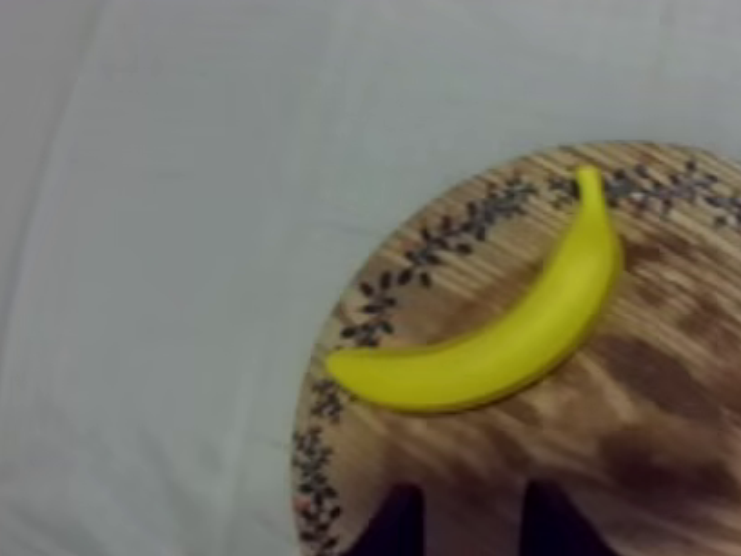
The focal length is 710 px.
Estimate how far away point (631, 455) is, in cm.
33.0
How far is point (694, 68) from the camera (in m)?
0.340
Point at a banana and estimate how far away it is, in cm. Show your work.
Position in the image: (453, 375)
Edge pixels: (384, 404), (613, 231)
Size in the image = sqrt((613 - 384)^2 + (404 - 231)^2) = 287 px
True size ≈ 13.8 cm
Depth = focal length * true size / size in the image = 710 * 13.8 / 287 = 34.1 cm
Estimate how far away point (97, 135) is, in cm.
44.3
